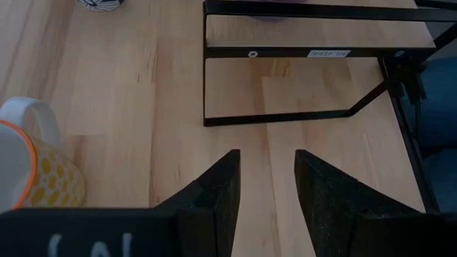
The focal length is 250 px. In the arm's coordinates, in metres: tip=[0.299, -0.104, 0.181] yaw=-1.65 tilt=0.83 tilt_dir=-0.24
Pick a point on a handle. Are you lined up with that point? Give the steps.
Handle: pixel (14, 109)
Going straight down, the gripper lands at: (229, 213)
Offset right in the image ≈ -0.176 m
Offset up in the image ≈ 0.059 m
Image right, in the arm's axes = (cos(yaw), sin(yaw)) = (cos(-1.65), sin(-1.65)) = (-0.079, -0.997)
Image up, in the arm's axes = (-sin(yaw), cos(yaw)) = (0.997, -0.079)
Move = offset right × image right + offset up × image up = -0.176 × (-0.079, -0.997) + 0.059 × (0.997, -0.079) = (0.073, 0.171) m
Target = tip + move = (0.299, -0.104) + (0.073, 0.171) = (0.372, 0.067) m
Distance to move = √(0.073² + 0.171²) = 0.186 m
Lined up (within 0.02 m)? 0.186 ≥ 0.02, so no
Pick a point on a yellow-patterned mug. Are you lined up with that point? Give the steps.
Yellow-patterned mug: pixel (42, 180)
Going straight down, the gripper lands at: (229, 213)
Offset right in the image ≈ -0.141 m
Offset up in the image ≈ 0.007 m
Image right, in the arm's axes = (cos(yaw), sin(yaw)) = (cos(-1.65), sin(-1.65)) = (-0.079, -0.997)
Image up, in the arm's axes = (-sin(yaw), cos(yaw)) = (0.997, -0.079)
Move = offset right × image right + offset up × image up = -0.141 × (-0.079, -0.997) + 0.007 × (0.997, -0.079) = (0.018, 0.140) m
Target = tip + move = (0.299, -0.104) + (0.018, 0.140) = (0.317, 0.036) m
Distance to move = √(0.018² + 0.140²) = 0.141 m
Lined up (within 0.02 m)? 0.141 ≥ 0.02, so no
